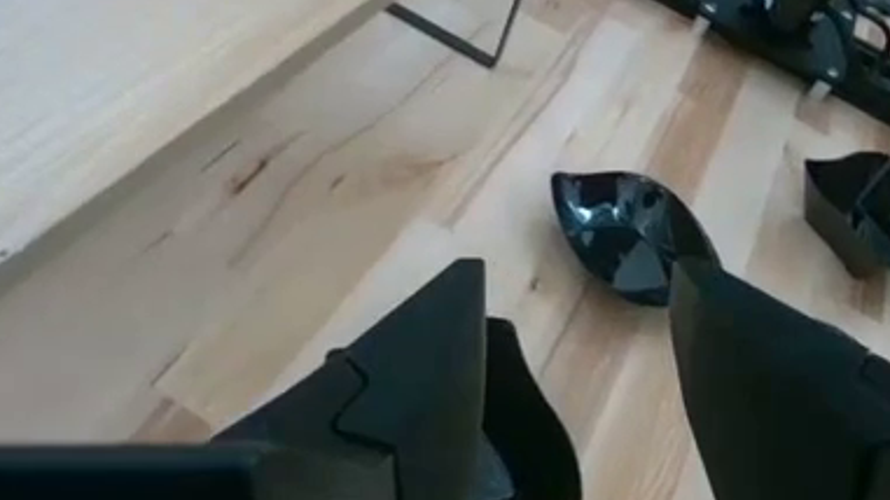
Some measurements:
- the mini plate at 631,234 depth from viewpoint (cm): 40.5
- the mini plate lateral offset from jaws (cm): right by 5.2
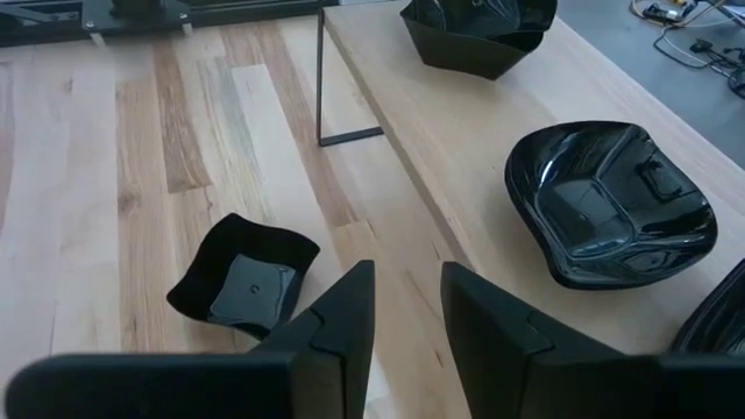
- the squarish plate at 245,278 depth from viewpoint (cm): 31.2
- the roundish plate at 604,204 lateral offset from jaws (cm): right by 9.8
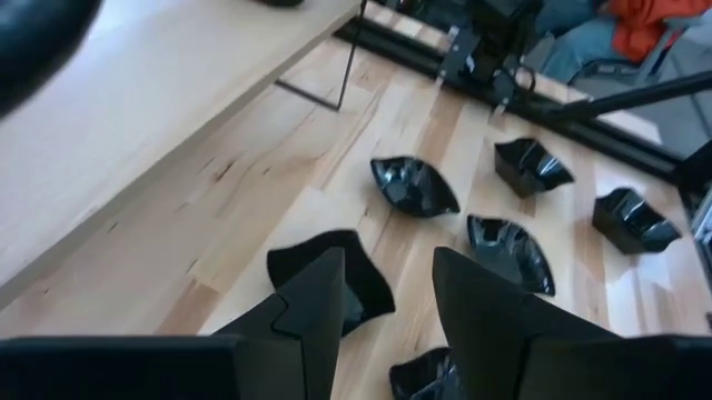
- the squarish plate at 365,291 depth from viewpoint (cm): 31.6
- the squarish plate at 365,291 lateral offset from jaws (cm): left by 0.5
